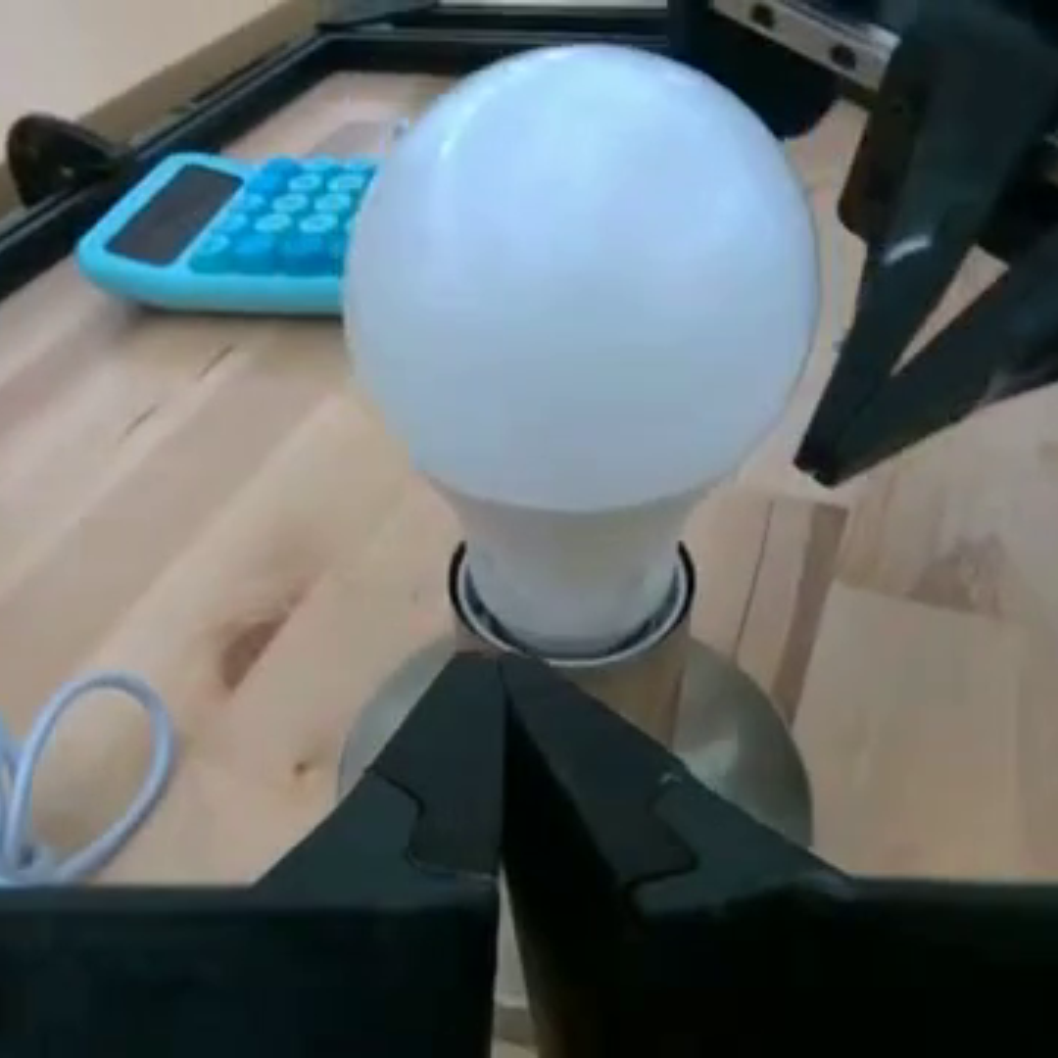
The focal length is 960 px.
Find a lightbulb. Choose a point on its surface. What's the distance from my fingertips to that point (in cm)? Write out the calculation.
Where the fingertips would meet: pixel (503, 704), depth: about 11.0 cm
Lightbulb: pixel (580, 277), depth: about 9.9 cm
Forward = object depth - fingertip depth = 9.9 - 11.0 = -1.1 cm
Right of the fingertips: about 0.7 cm
Down from the fingertips: about -4.6 cm
Straight-line distance = sqrt(forward^2 + right^2 + down^2) = sqrt((-1.1)^2 + 0.7^2 + (-4.6)^2) = 4.8 cm
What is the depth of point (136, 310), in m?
0.398
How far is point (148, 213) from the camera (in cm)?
40.5
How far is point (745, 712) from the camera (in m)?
0.198
